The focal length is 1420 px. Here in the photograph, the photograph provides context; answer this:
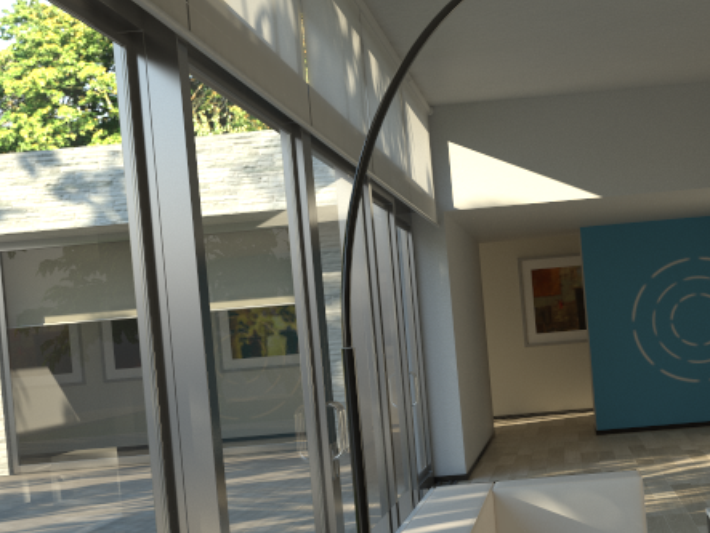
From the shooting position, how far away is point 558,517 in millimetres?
4932

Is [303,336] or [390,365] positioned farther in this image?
[390,365]

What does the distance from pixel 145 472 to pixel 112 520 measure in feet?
0.98

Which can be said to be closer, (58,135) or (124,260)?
(58,135)

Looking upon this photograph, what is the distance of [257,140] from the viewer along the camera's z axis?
512 cm

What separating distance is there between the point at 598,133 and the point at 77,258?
846 cm

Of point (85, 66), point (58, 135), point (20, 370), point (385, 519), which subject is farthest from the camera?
point (385, 519)

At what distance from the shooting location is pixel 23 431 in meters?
2.97

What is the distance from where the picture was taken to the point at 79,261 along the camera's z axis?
3.42 meters

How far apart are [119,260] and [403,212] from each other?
735 cm

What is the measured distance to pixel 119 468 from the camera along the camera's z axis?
11.6 ft

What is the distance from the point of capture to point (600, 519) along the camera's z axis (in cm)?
491

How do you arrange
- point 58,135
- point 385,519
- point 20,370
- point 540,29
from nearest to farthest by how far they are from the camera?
1. point 20,370
2. point 58,135
3. point 385,519
4. point 540,29

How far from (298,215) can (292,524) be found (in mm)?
1308

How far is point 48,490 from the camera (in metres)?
3.07

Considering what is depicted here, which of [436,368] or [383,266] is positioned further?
[436,368]

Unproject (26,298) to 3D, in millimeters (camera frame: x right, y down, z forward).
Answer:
(-680, 70, 3066)

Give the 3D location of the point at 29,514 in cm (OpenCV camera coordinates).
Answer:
(-66, 51, 296)

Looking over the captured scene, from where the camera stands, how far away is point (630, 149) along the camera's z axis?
11349 millimetres

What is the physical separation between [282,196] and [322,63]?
106cm

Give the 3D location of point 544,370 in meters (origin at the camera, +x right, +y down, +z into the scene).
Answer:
(2.49, 1.37, 18.58)

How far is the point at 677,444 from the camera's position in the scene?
42.2 ft

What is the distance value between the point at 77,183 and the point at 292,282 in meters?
2.11
